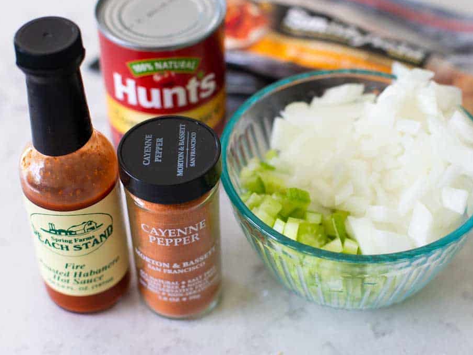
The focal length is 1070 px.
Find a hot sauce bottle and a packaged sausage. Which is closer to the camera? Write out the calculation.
Hot sauce bottle: at (69, 175), depth ≈ 54.0 cm
Packaged sausage: at (369, 34), depth ≈ 73.8 cm
Comparison: 54.0 < 73.8
Closer: hot sauce bottle
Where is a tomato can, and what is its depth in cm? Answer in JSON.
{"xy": [162, 49], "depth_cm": 60.2}
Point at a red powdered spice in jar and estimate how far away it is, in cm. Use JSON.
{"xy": [174, 213], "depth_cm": 54.0}
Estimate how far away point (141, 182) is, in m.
0.526
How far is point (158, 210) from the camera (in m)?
0.539
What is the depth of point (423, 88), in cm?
60.0
